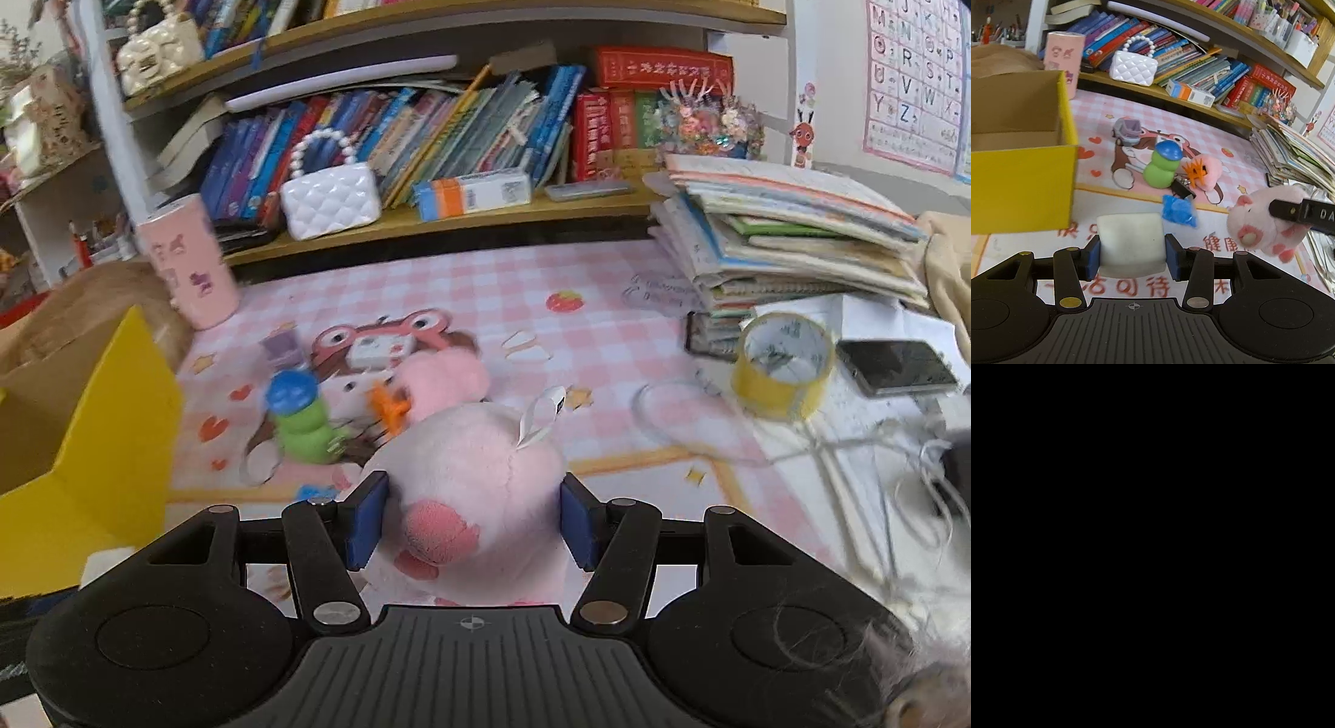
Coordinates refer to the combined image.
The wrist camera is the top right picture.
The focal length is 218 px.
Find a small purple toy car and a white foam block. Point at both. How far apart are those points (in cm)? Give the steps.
Small purple toy car: at (1128, 129), depth ≈ 39.2 cm
White foam block: at (1129, 242), depth ≈ 12.9 cm
Offset across the image ≈ 14.0 cm
Depth offset = 39.2 − 12.9 = 26.3 cm
Total distance = √(offset across the image² + depth offset²) = √(14.0² + 26.3²) = 29.8 cm
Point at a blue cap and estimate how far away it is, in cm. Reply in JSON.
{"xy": [1169, 150], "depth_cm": 29.7}
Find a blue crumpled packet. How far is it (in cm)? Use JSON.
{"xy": [1177, 211], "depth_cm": 28.7}
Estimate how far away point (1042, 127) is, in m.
0.348
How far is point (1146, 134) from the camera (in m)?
0.449
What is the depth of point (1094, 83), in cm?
57.5
